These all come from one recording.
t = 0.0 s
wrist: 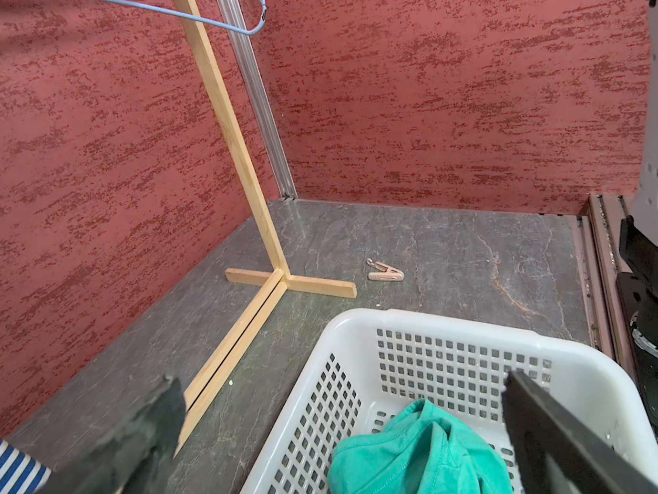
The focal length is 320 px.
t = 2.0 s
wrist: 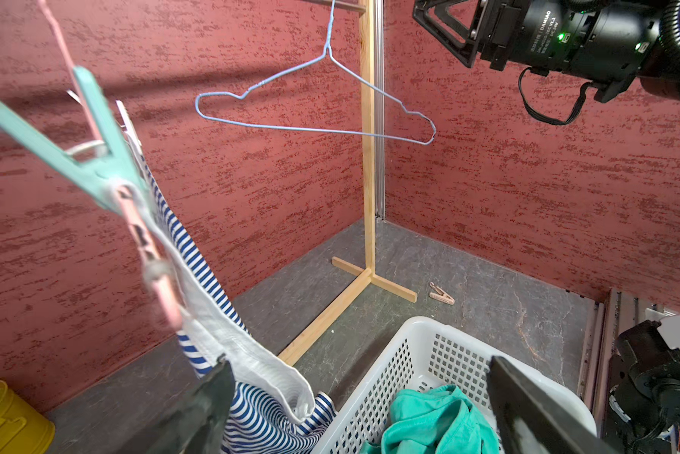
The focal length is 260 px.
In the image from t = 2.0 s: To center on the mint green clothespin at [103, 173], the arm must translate left.
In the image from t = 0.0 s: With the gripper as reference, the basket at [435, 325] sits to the right.
